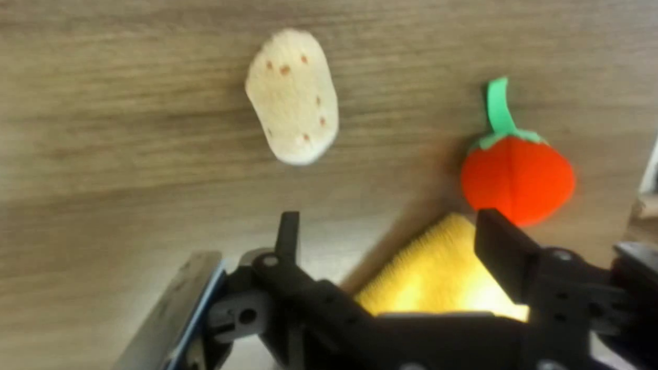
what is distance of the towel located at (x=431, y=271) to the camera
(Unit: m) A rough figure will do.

The depth is 0.24m.

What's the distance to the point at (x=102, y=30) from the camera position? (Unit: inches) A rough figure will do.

7in.

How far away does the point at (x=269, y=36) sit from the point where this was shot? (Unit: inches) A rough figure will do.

Roughly 7in.

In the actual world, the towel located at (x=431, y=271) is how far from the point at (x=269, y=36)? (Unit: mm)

Somewhere around 162mm.

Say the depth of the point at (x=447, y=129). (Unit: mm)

Depth: 219mm.

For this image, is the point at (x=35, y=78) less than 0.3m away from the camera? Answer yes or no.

yes

